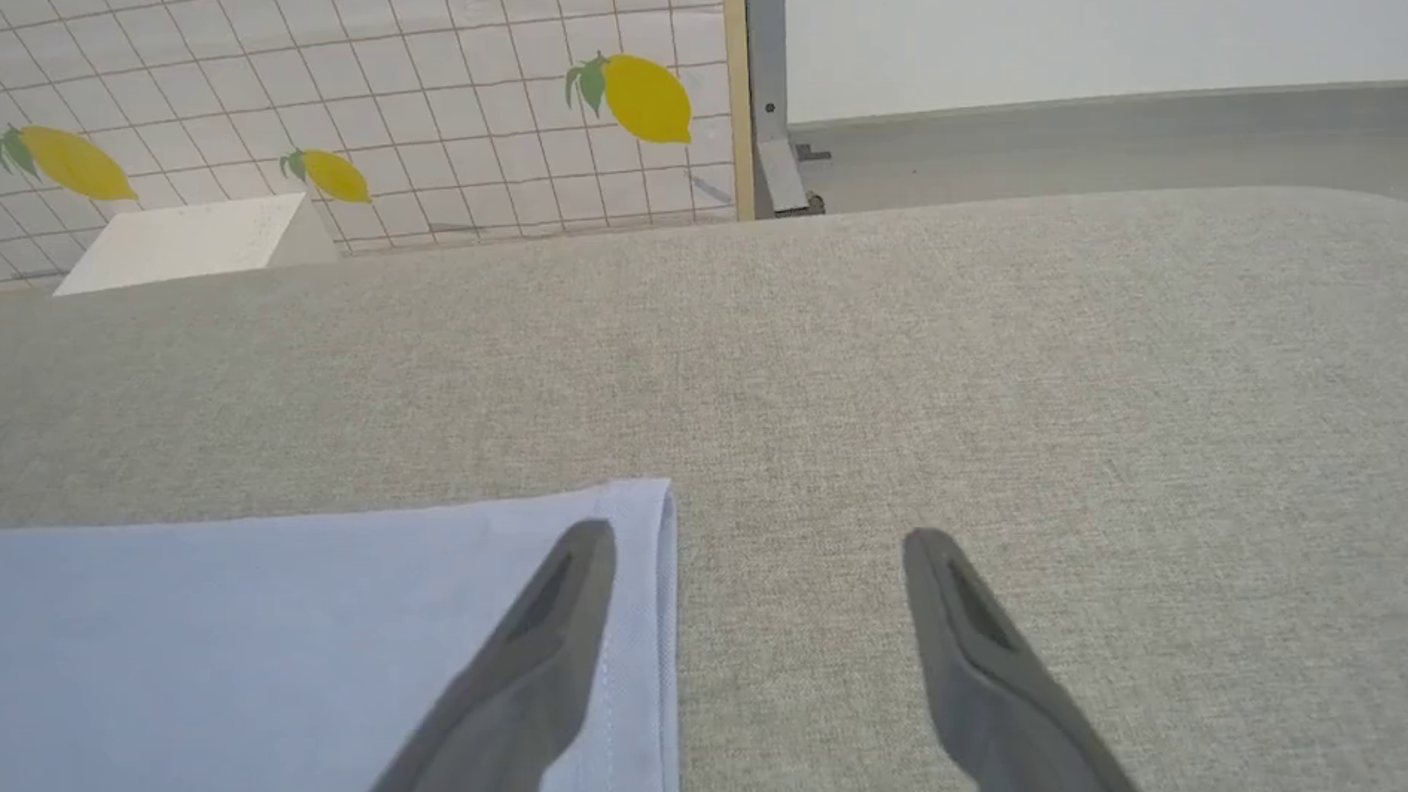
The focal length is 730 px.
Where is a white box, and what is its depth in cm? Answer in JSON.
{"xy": [182, 240], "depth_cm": 66.7}
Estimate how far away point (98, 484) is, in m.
0.212
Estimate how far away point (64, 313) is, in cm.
27.8
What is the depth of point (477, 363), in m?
0.242
